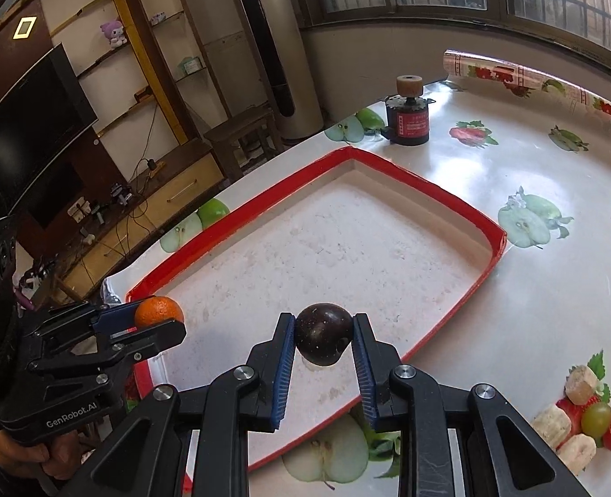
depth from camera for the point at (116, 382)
9.8 cm
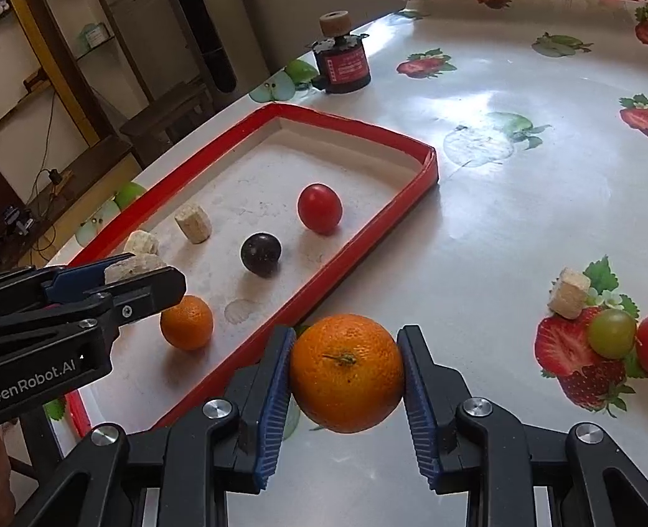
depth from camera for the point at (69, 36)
138.1 cm
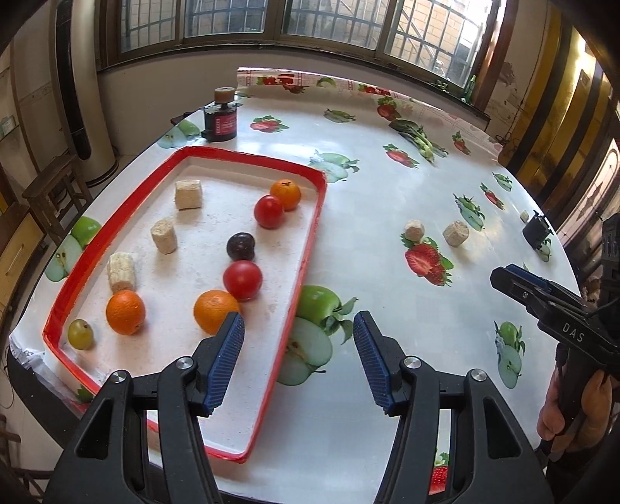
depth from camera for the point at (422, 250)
26.5 cm
